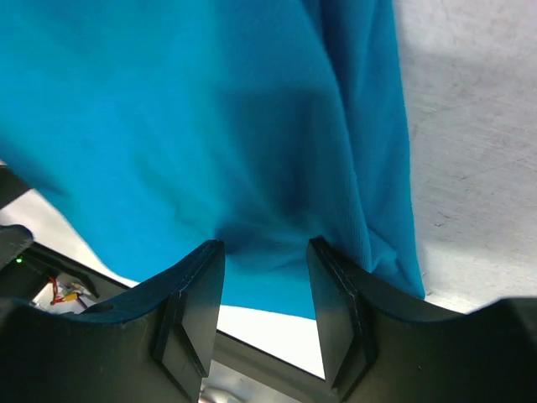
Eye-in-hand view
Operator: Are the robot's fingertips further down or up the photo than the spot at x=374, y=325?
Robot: The robot's fingertips are further up in the photo.
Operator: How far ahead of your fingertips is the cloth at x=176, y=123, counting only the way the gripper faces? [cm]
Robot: Looks like 2.2 cm.
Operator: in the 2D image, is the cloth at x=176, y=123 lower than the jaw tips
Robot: No.
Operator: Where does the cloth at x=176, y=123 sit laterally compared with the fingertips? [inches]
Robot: Roughly 1.2 in left for the cloth at x=176, y=123.
